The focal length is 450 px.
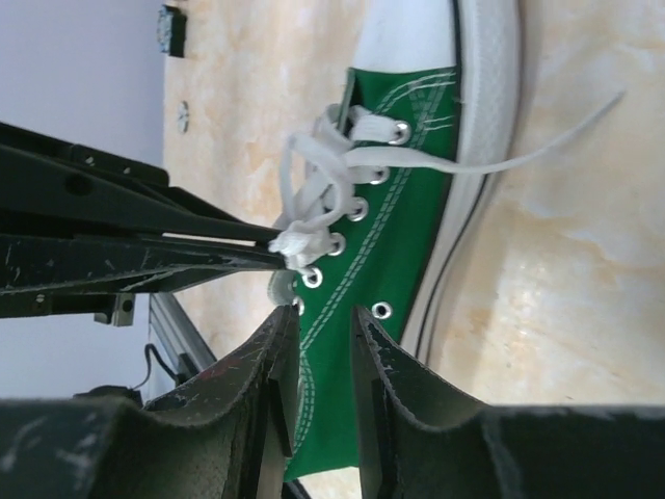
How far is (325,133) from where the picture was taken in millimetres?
196

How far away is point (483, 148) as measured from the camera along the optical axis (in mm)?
175

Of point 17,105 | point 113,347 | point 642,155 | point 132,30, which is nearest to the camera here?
point 642,155

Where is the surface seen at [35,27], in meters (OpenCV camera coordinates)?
(-0.389, -0.291, 0.585)

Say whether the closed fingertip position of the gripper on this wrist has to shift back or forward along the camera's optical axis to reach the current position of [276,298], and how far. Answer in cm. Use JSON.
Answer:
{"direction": "forward", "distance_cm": 4.5}

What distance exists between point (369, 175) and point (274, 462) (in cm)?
11.2

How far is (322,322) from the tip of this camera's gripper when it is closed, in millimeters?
37

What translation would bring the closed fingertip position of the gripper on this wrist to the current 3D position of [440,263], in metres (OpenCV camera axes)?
(0.050, -0.015, 0.045)

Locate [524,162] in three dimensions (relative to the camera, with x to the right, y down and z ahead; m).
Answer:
(0.078, -0.035, 0.182)

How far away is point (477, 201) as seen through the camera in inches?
7.46

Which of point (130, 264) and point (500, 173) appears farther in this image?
point (500, 173)

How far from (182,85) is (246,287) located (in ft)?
0.98

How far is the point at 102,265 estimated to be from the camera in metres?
0.16

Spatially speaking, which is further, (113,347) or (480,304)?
(113,347)

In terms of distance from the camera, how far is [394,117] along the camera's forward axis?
0.18m

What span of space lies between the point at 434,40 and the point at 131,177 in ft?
0.46

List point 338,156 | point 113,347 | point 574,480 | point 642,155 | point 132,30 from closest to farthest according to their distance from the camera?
point 574,480
point 642,155
point 338,156
point 132,30
point 113,347

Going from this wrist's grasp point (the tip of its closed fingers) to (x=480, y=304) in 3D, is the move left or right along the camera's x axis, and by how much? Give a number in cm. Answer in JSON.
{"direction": "right", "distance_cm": 7.1}

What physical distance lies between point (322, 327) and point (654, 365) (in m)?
0.12

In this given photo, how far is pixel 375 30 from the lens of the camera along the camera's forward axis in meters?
0.19

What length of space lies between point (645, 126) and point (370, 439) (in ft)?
0.43

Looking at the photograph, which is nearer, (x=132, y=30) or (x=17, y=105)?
(x=17, y=105)

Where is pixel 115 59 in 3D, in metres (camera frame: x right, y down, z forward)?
(-0.311, -0.272, 0.642)

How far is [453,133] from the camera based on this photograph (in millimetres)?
172

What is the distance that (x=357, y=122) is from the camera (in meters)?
0.19

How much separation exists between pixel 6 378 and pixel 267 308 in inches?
22.69

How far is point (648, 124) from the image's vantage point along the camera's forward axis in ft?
0.47
